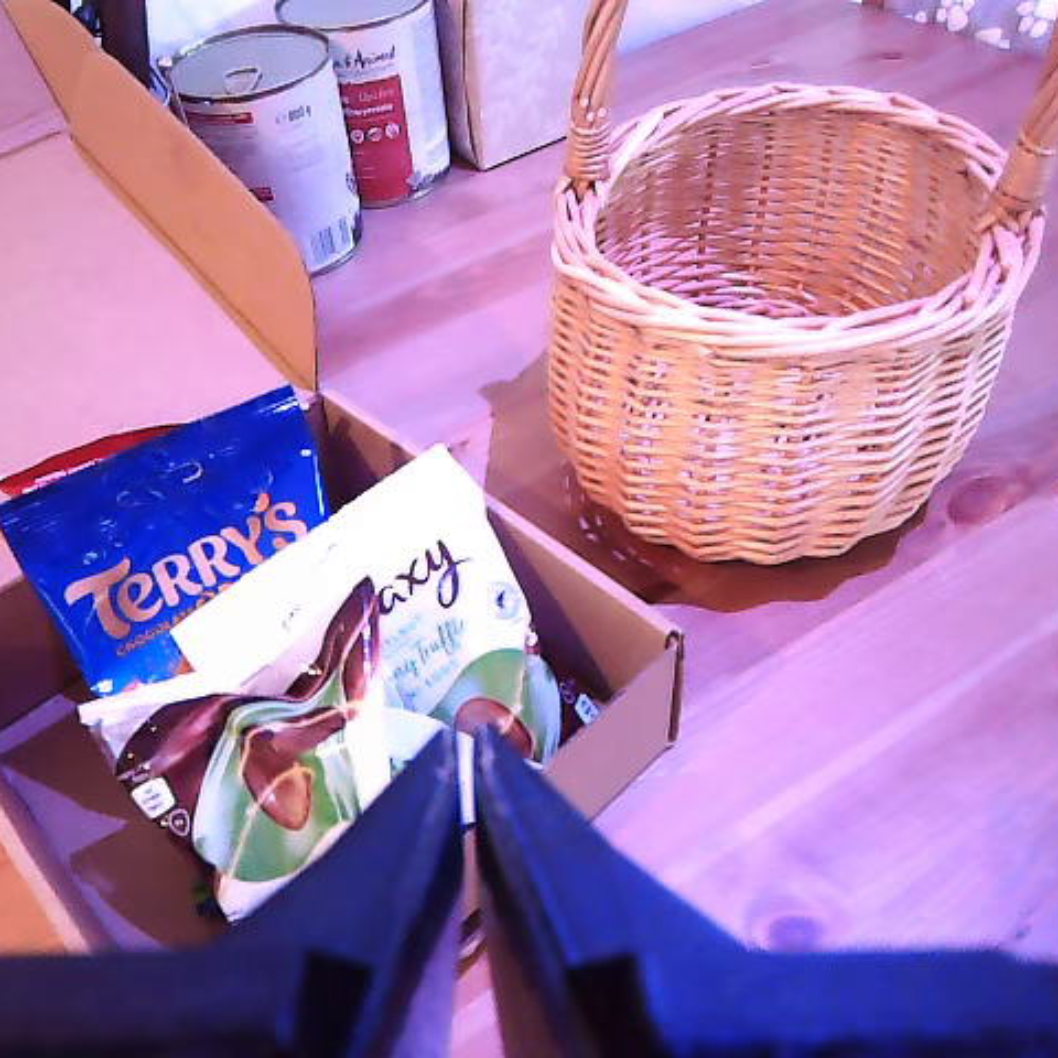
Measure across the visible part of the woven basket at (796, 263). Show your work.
Real size ≈ 16.1 cm
Edges: (557, 268), (1024, 285)
Apparent size = √((1024 − 557)² + (285 − 268)²) = 467 px
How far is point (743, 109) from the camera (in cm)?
46.8
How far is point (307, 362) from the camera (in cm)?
42.6
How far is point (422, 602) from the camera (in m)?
0.343
